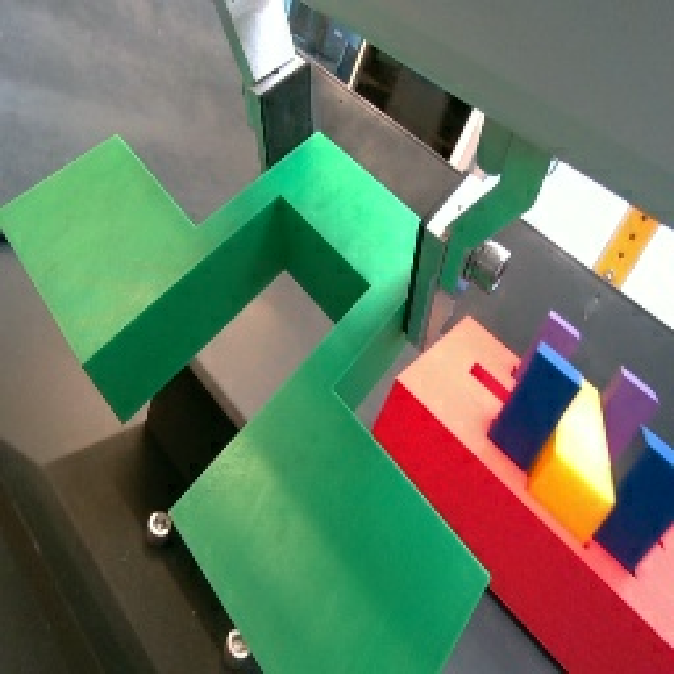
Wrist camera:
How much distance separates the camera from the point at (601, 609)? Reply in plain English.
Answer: Along the camera's viewing axis, the point at (601, 609) is 9.0in out.
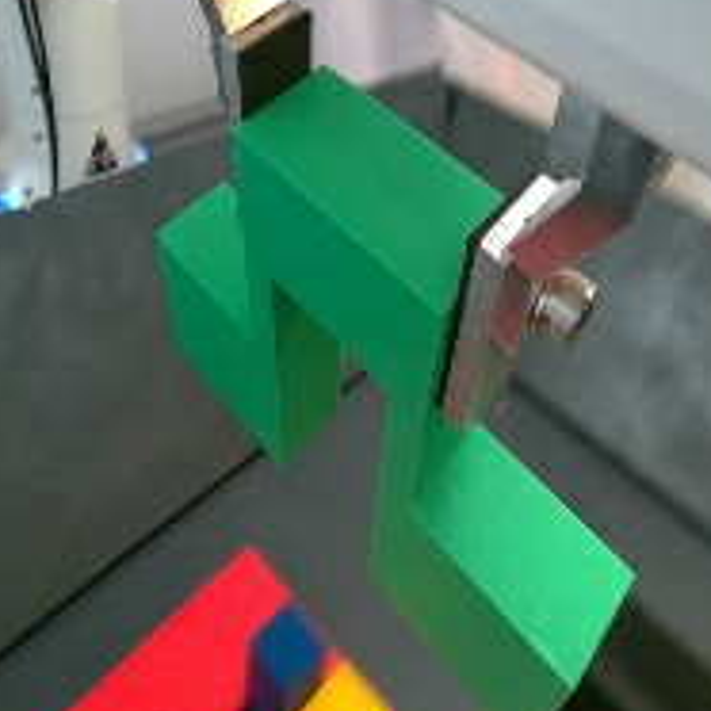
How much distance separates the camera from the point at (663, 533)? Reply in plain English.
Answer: Along the camera's viewing axis, the point at (663, 533) is 21.8in out.
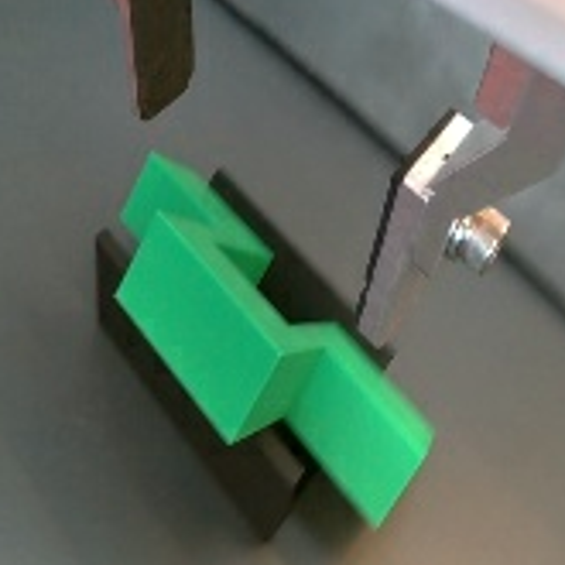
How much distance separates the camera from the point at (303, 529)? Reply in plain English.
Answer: Along the camera's viewing axis, the point at (303, 529) is 9.7in out.
